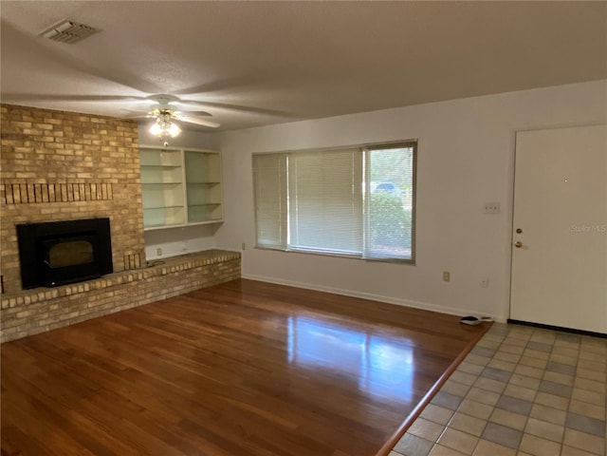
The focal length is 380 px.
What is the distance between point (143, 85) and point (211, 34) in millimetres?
1302

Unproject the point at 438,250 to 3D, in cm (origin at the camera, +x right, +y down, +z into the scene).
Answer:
(153, 25, 435)

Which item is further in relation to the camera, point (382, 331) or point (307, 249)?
point (307, 249)

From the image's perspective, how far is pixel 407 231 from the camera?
4.58 metres

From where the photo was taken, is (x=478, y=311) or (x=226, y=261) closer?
(x=478, y=311)

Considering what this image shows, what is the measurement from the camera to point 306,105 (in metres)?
4.23

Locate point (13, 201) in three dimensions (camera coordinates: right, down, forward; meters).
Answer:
(-3.00, -0.27, 3.97)

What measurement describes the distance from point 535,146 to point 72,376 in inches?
179

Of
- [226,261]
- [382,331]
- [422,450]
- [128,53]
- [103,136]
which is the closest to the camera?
[422,450]

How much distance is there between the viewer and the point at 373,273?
4.86 m

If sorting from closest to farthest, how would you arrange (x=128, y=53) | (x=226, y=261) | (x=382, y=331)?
(x=128, y=53), (x=382, y=331), (x=226, y=261)

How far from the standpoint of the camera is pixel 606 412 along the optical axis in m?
2.41

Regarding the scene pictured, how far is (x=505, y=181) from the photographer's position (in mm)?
3881

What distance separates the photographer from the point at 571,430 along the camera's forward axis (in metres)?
2.24

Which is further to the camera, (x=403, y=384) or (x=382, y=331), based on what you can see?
(x=382, y=331)

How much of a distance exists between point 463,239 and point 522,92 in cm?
156

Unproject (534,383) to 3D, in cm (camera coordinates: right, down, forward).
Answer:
(168, 113, 278)

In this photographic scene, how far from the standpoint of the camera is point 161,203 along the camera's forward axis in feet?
18.8

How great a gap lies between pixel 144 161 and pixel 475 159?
14.0ft

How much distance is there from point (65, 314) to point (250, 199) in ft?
9.47

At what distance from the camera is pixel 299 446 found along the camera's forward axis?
2.17 metres

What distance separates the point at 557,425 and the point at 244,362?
2.21m

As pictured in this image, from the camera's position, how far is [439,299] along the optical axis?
440cm
